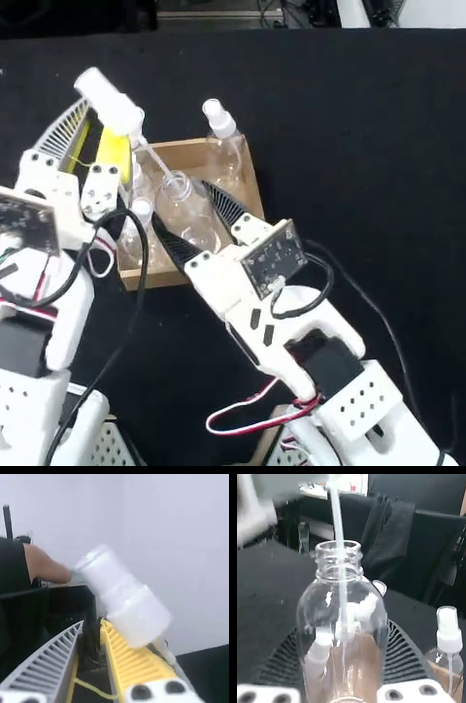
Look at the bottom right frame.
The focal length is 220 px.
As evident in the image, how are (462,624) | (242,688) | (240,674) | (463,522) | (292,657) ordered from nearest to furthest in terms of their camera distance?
(242,688) < (292,657) < (240,674) < (462,624) < (463,522)

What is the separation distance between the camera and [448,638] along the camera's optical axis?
211 mm

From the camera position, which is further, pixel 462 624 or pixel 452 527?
pixel 452 527

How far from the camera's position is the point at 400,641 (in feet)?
0.337

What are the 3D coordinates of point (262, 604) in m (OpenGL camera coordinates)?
(-0.164, -0.030, -0.405)

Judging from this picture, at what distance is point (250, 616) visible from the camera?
0.377 meters

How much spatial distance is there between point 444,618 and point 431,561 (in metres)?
0.500

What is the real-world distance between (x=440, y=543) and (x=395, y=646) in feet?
1.970

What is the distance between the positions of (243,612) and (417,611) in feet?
1.061

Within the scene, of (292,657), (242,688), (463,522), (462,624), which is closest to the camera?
(242,688)

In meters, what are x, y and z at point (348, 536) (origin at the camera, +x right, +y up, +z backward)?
(-0.010, 0.177, -0.730)

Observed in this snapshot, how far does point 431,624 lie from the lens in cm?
39.9

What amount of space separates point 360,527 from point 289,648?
24.97 inches

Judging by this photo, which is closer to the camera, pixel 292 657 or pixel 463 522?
pixel 292 657

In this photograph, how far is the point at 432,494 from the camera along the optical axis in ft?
2.115

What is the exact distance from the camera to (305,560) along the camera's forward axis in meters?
0.569

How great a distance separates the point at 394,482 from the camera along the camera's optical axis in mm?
669

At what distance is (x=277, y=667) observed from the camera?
0.297 feet

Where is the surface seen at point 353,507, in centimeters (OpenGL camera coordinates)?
(0.7, 24.9, -66.6)

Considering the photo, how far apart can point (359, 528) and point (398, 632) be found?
2.059 feet

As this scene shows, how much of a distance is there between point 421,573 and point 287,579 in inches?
17.13

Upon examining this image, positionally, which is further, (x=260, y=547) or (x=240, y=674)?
(x=260, y=547)

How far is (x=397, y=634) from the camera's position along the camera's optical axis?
107 mm
